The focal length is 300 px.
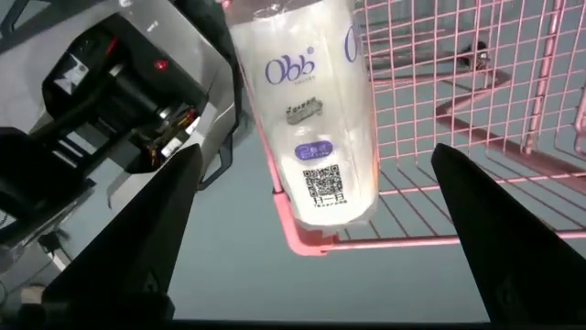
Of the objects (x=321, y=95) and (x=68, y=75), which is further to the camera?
(x=68, y=75)

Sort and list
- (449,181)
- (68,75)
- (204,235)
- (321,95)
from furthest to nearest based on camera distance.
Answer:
(204,235)
(68,75)
(321,95)
(449,181)

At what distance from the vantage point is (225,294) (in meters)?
1.222

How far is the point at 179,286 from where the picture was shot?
122.3cm

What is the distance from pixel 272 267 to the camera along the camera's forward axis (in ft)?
3.642

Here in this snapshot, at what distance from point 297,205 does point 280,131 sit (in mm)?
65

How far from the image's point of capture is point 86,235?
1.216 metres

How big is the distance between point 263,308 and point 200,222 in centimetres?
50.1

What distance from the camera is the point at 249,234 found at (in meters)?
1.030

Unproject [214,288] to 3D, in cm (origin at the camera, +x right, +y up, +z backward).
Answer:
(-30.5, -48.4, -120.4)

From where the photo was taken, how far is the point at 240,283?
117.5 centimetres

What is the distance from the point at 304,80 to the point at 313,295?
1.139m

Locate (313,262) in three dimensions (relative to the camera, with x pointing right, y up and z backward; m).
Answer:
(0.080, -0.345, -1.087)

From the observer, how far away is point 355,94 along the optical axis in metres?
0.200

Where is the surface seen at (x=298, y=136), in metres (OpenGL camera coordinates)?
(0.005, 0.021, -0.209)

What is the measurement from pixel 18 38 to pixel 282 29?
52.6 centimetres

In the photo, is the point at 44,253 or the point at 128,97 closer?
the point at 128,97

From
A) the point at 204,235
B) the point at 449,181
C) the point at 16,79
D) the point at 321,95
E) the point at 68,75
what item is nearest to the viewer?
the point at 449,181

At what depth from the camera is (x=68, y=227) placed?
1213 millimetres

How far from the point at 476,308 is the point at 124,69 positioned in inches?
55.54

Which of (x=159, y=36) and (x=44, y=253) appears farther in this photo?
(x=44, y=253)

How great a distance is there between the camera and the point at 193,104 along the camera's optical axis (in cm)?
75.8

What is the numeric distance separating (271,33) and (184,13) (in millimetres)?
527
